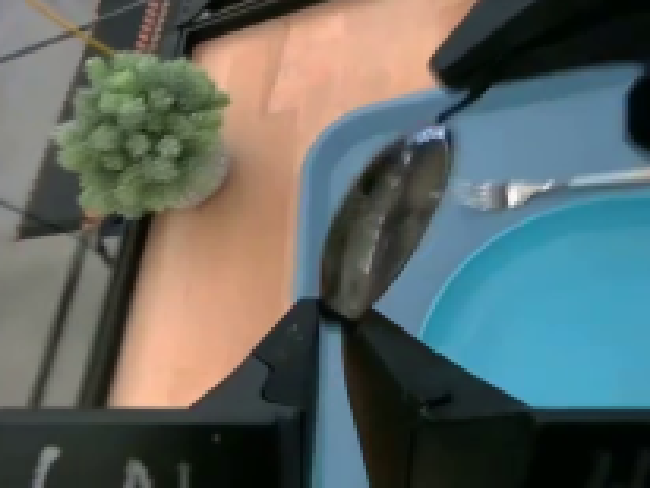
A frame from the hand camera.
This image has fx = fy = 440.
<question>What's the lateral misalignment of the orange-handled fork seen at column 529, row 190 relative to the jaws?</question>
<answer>Right: 16.1 centimeters.</answer>
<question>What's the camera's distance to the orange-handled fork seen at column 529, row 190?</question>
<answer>31.3 centimeters.</answer>
